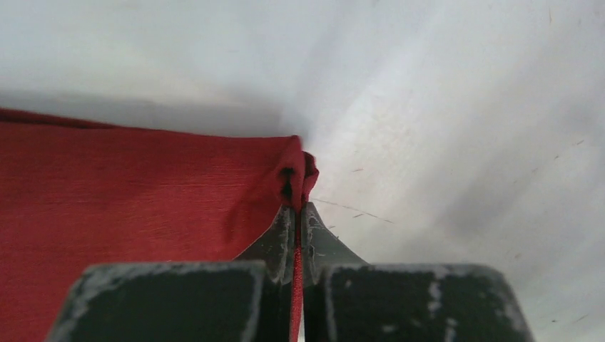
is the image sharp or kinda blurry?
a bit soft and blurry
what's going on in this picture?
a dark gripper is pinching the edge of a red cloth lying on a pale, slightly marked surface.
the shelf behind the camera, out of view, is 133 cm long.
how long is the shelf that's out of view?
the shelf is 133 cm long.
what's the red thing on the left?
a piece of cloth
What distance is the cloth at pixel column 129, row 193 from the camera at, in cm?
15.0 cm.
